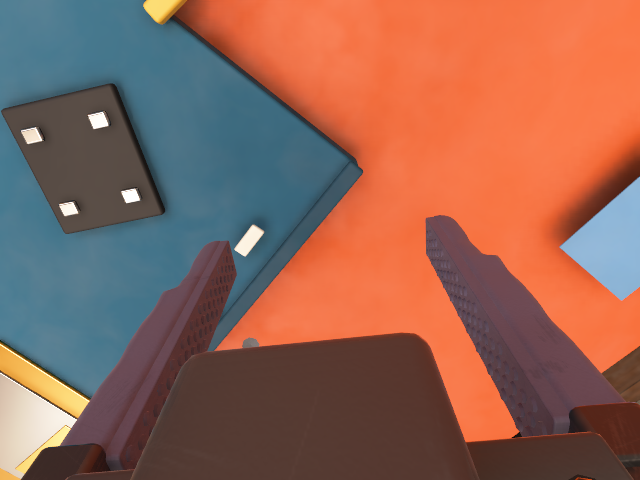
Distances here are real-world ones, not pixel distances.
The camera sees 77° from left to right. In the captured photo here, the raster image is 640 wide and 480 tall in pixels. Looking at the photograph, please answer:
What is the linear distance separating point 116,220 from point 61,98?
0.216 feet

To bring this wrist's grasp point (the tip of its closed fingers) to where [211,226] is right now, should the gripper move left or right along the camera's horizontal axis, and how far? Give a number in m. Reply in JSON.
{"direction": "left", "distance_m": 0.066}

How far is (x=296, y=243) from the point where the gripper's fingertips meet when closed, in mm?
65

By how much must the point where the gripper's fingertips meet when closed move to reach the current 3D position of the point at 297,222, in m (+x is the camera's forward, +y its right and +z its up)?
(0.061, -0.016, 0.013)

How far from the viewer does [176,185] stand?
221 mm

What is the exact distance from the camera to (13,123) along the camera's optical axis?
0.201m

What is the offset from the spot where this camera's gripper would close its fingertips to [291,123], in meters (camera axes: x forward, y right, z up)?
(0.038, -0.018, 0.063)

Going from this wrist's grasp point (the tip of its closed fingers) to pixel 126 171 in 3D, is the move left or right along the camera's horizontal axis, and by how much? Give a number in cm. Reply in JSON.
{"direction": "left", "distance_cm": 10.6}

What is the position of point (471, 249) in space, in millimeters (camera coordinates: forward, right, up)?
(132, 50, -3)

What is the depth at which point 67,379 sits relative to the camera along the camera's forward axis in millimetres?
280

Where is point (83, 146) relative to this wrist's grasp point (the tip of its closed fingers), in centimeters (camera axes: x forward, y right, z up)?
(3.7, -12.5, 5.1)

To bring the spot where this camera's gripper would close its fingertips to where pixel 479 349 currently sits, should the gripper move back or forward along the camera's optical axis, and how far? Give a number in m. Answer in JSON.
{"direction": "back", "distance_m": 0.059}

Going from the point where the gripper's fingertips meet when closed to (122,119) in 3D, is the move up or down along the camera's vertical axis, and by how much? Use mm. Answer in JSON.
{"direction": "up", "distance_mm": 63}

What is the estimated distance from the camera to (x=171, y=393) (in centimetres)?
4.5

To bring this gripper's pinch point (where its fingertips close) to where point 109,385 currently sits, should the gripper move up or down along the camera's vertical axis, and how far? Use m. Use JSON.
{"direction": "down", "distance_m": 0.031}

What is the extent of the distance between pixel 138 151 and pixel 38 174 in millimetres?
56

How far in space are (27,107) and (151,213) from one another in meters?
0.076

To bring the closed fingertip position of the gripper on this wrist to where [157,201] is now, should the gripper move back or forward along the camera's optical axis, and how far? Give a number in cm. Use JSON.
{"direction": "forward", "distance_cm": 5.0}

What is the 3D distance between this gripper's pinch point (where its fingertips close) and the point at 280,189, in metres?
0.066

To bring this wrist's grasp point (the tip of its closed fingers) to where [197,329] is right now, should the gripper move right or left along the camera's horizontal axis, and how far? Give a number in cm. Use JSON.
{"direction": "left", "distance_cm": 4.1}
